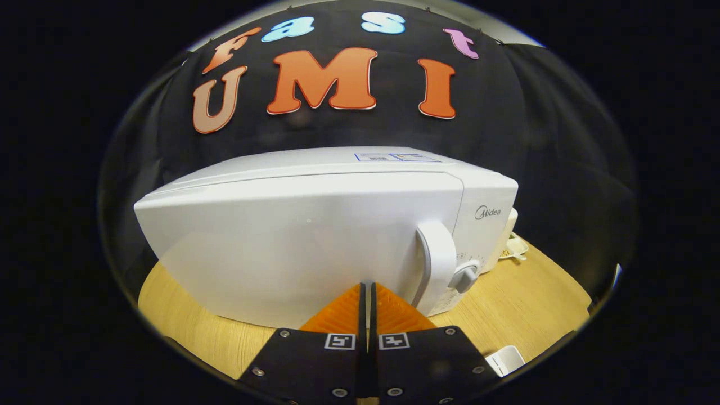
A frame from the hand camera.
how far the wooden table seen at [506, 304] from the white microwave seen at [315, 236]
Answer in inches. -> approx. 13.3 inches
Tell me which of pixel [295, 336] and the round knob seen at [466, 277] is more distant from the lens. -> the round knob seen at [466, 277]
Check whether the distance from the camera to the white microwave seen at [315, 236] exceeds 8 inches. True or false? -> false
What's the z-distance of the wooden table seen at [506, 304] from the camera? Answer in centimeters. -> approx. 20.6 centimeters
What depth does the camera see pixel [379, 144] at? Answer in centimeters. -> approx. 55.4 centimeters
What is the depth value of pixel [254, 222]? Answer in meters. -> approx. 0.107 meters
